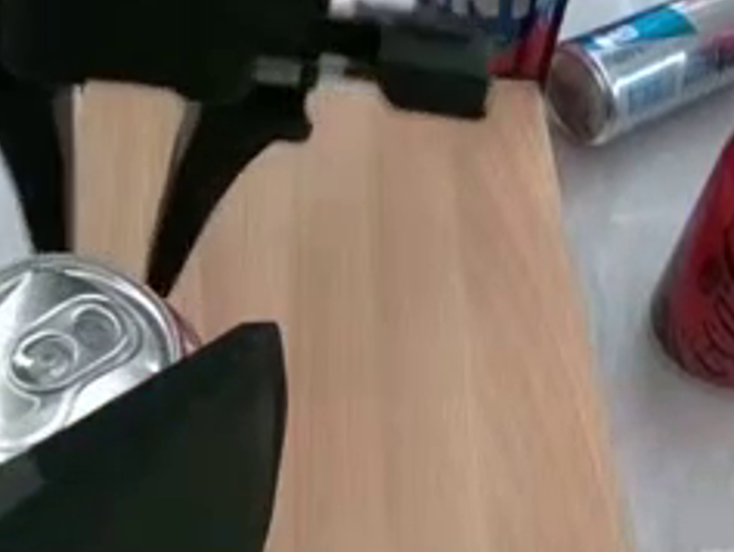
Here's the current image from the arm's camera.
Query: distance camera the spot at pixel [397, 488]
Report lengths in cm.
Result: roughly 33 centimeters
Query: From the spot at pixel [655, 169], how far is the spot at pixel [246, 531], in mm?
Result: roughly 426 millimeters
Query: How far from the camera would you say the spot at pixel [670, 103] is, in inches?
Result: roughly 19 inches
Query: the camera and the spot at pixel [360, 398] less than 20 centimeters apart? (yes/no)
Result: no
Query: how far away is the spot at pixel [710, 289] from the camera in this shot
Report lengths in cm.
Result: roughly 37 centimeters
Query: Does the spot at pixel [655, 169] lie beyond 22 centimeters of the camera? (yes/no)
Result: yes
